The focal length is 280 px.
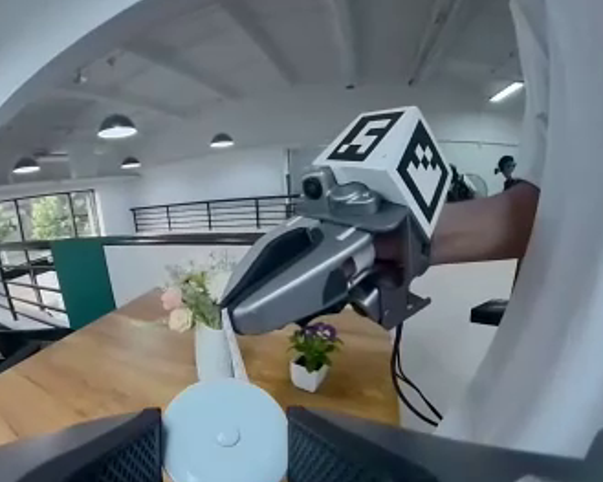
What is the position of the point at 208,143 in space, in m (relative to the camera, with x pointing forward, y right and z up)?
(6.646, -2.261, 2.532)

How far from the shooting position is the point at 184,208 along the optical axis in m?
7.196

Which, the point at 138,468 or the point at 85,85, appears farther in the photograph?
the point at 85,85

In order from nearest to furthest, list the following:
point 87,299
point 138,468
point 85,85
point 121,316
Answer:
1. point 138,468
2. point 121,316
3. point 87,299
4. point 85,85

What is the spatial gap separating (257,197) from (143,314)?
6109 mm

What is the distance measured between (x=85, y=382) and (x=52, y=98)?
18.534 ft

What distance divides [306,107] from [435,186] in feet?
21.860

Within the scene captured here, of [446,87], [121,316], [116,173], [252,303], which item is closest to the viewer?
[252,303]

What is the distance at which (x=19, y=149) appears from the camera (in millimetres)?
3841

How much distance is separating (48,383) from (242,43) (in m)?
5.053

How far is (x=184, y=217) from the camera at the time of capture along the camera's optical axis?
7.256 meters

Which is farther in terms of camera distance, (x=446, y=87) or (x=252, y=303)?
(x=446, y=87)

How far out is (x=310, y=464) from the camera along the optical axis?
7.4 centimetres

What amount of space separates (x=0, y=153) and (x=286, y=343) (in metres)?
6.922

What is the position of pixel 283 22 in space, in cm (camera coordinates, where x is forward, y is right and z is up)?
(366.8, -9.0, 323.4)

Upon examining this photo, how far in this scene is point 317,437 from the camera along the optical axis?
7.5 cm

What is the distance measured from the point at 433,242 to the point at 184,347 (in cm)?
69.7

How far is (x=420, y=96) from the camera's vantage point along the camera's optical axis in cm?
579.3

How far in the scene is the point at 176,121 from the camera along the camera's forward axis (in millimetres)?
6544

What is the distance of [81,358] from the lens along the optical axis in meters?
0.569

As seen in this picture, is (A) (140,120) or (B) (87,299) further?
(A) (140,120)

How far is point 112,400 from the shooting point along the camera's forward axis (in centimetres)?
44.6

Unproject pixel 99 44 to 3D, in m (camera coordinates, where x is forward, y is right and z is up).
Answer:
(1.154, -1.048, 1.188)
